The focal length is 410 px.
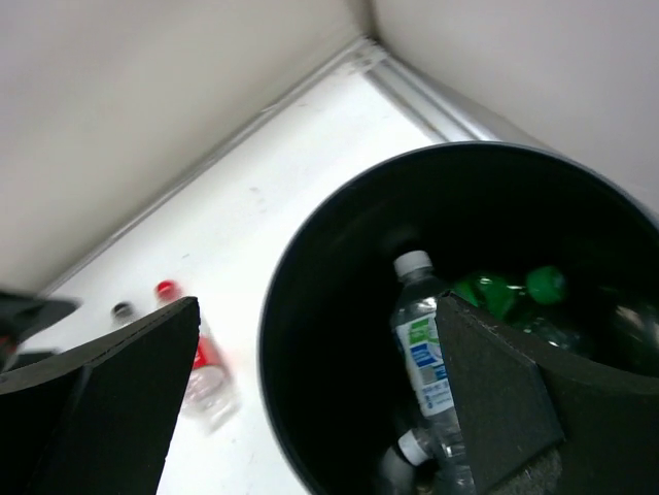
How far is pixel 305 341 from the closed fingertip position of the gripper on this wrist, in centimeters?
14.7

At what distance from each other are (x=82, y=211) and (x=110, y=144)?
6.15 inches

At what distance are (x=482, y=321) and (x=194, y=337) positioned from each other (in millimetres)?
95

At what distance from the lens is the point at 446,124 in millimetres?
587

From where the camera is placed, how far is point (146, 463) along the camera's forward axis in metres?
0.105

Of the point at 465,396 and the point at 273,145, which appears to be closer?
the point at 465,396

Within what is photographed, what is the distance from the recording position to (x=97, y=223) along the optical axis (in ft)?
2.601

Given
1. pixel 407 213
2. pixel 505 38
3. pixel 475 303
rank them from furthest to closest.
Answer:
pixel 505 38 > pixel 475 303 > pixel 407 213

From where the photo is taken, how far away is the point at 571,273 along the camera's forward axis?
11.74 inches

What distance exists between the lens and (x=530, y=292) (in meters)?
0.323

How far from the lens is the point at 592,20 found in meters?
0.343

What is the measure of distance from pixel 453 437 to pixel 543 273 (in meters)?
0.142

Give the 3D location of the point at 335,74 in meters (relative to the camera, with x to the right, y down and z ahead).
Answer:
(0.007, -0.311, 0.720)

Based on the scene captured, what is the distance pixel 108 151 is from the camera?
0.700 metres

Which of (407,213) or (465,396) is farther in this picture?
(407,213)

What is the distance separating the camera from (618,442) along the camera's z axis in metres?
0.056

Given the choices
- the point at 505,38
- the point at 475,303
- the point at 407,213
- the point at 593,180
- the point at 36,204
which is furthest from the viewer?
the point at 36,204

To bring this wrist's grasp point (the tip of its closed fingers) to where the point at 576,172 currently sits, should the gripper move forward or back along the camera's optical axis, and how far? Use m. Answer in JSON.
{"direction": "forward", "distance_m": 0.068}

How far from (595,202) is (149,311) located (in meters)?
0.636

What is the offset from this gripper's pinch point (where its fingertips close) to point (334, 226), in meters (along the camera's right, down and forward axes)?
(0.007, -0.036, 0.133)

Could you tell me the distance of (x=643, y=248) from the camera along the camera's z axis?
0.204 metres

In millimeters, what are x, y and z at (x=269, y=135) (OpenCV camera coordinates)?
(-110, -203, 721)

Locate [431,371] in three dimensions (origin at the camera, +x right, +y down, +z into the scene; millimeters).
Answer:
(76, 91, 305)

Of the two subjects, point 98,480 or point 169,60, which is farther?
point 169,60

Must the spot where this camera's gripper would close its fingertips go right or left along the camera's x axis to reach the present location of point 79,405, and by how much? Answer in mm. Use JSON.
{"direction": "left", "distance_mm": 44}

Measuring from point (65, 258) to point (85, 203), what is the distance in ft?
0.485

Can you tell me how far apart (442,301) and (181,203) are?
686 mm
